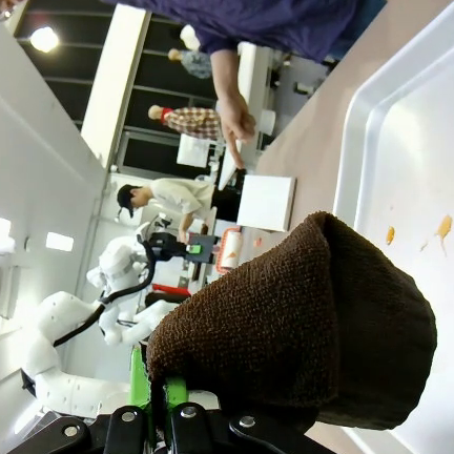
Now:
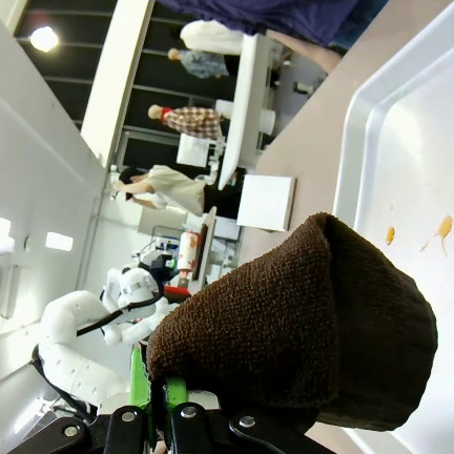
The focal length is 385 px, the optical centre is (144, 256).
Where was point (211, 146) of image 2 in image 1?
[211, 146]
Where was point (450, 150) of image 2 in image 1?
[449, 150]
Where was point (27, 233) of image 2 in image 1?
[28, 234]
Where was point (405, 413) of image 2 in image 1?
[404, 412]
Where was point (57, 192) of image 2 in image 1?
[57, 193]
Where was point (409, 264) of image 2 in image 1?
[408, 263]
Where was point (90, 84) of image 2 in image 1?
[91, 85]
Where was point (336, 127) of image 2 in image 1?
[336, 127]
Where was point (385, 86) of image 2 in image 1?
[384, 86]
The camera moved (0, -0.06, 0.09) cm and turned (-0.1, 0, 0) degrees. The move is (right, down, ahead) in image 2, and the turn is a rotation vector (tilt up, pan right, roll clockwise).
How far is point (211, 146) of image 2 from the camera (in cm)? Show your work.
Match in image 1: (211, 146)
Lens distortion: too large to triangulate
Estimated depth ≈ 471.0 cm
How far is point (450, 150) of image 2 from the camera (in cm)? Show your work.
Match in image 1: (449, 150)
Lens distortion: too large to triangulate
Estimated depth ≈ 23.3 cm
